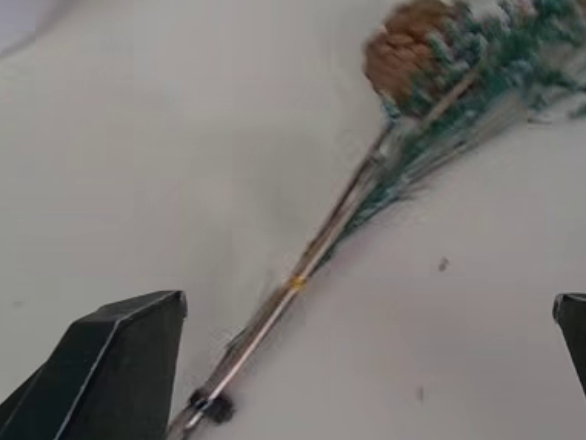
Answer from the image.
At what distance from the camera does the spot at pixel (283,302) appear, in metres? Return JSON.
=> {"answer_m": 0.204}
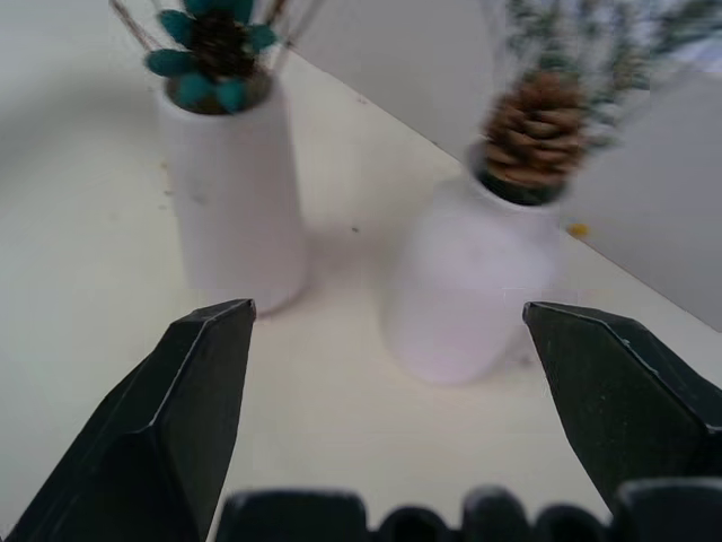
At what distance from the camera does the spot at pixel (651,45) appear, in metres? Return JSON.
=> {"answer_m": 0.152}
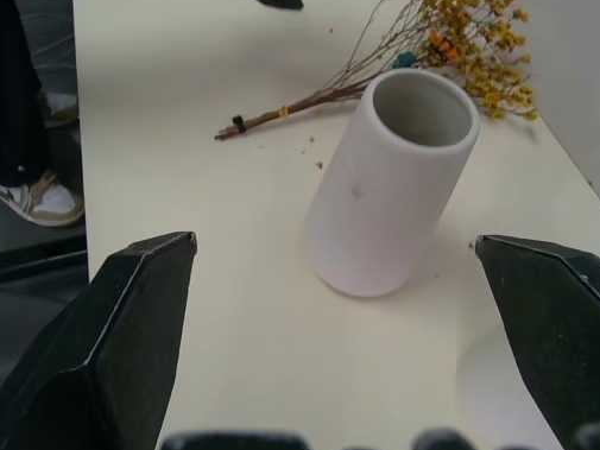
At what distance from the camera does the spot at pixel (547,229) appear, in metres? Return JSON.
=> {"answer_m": 0.384}
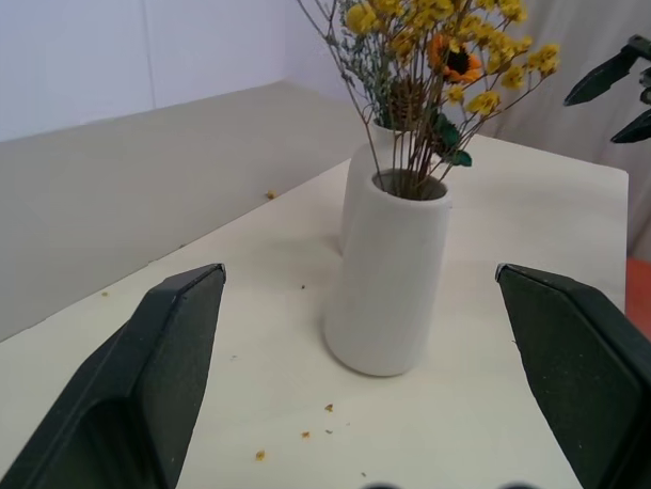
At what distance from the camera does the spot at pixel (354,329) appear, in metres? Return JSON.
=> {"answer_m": 0.292}
